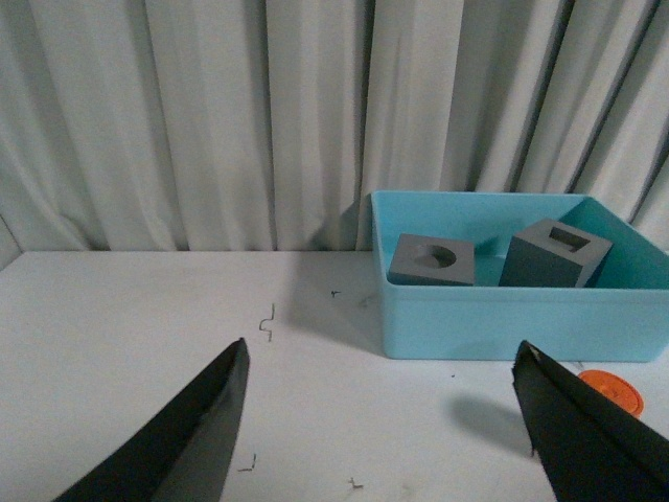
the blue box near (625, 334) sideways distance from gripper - 29.4 cm right.
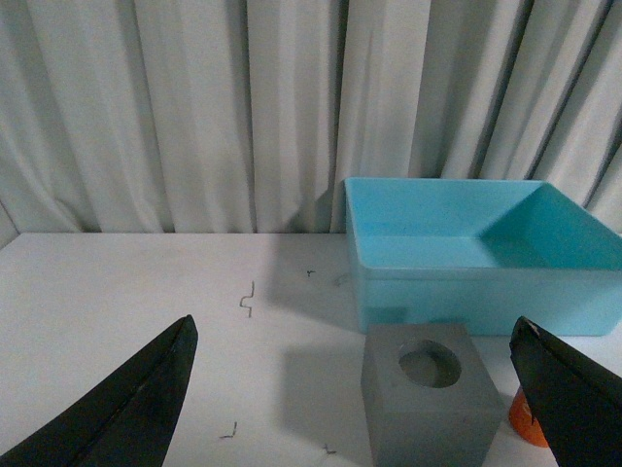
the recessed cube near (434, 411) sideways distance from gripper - 8.1 cm right.
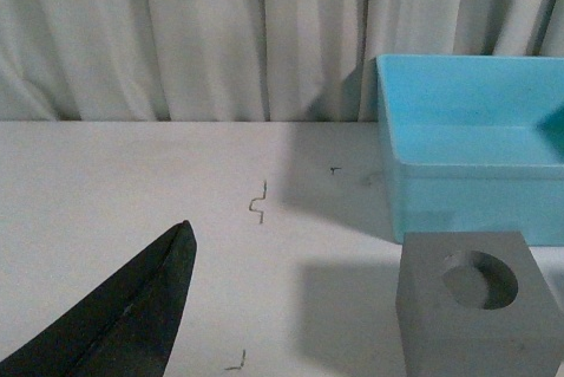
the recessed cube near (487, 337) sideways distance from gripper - 8.3 cm right.
